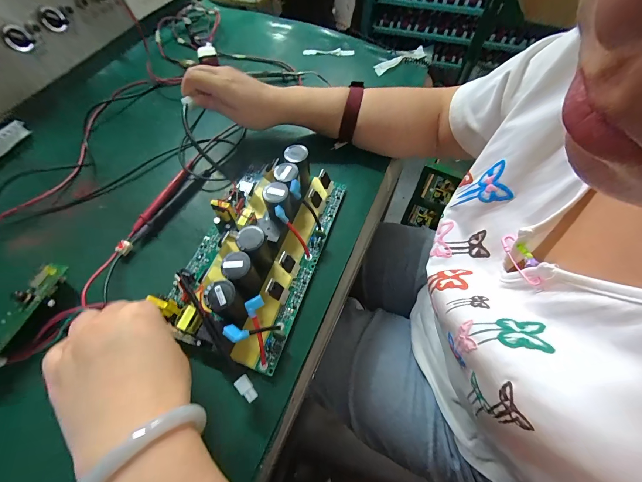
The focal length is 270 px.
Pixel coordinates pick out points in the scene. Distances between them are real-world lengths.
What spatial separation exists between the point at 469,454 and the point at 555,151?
0.358 m

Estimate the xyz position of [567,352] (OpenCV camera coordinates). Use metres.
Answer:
(0.147, 0.066, 0.164)

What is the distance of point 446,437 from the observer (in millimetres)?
363

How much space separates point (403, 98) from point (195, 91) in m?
0.267

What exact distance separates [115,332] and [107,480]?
7.9cm

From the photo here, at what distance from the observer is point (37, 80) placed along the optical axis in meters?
0.412

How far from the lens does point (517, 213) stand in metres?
0.256

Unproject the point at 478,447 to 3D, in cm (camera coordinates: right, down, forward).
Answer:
(19.3, 25.2, 33.6)

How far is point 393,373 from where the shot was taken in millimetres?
398

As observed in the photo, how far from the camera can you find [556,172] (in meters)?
0.232

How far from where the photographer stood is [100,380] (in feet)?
0.508

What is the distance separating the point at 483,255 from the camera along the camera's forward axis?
0.277 m

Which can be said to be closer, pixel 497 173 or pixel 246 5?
pixel 497 173

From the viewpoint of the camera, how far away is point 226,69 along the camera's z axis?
331 mm

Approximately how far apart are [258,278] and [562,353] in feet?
0.811

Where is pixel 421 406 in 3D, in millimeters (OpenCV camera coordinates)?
(138, 228, 377)

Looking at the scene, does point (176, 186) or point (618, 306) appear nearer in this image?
point (618, 306)

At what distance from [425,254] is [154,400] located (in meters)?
0.483

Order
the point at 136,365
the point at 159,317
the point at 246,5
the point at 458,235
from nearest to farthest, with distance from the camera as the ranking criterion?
the point at 136,365
the point at 159,317
the point at 458,235
the point at 246,5

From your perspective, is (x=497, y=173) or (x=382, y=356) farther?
(x=382, y=356)

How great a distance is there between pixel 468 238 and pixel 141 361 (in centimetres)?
30.6

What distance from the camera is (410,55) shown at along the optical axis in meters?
0.505

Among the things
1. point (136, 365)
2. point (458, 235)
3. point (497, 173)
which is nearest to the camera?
point (136, 365)
